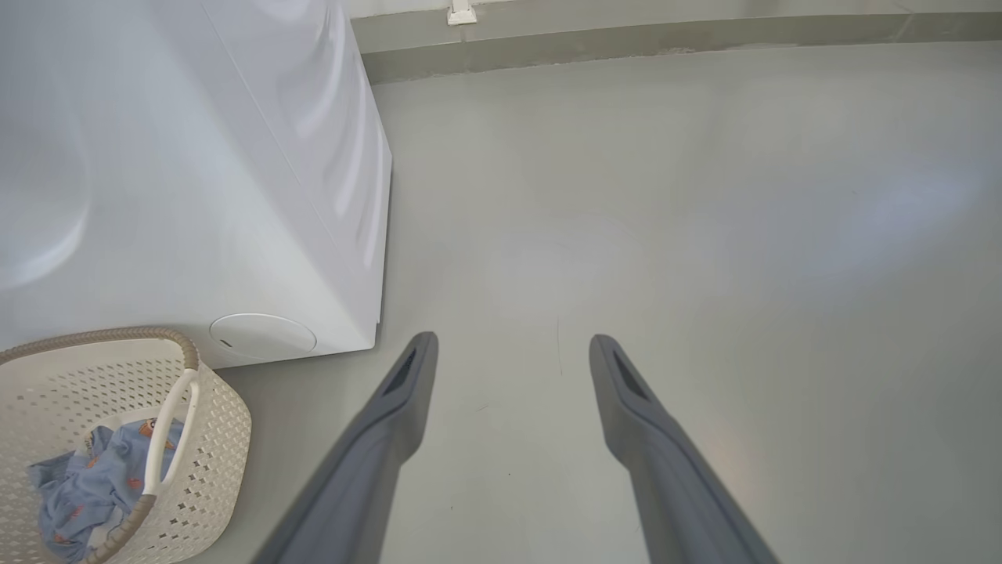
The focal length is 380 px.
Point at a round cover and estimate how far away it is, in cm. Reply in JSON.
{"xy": [262, 336], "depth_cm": 41.6}
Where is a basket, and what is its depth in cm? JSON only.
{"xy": [212, 424], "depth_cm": 34.8}
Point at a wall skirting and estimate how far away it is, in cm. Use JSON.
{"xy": [665, 47], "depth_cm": 88.8}
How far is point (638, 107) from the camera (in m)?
0.751
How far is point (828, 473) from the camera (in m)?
0.344
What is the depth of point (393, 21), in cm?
90.7
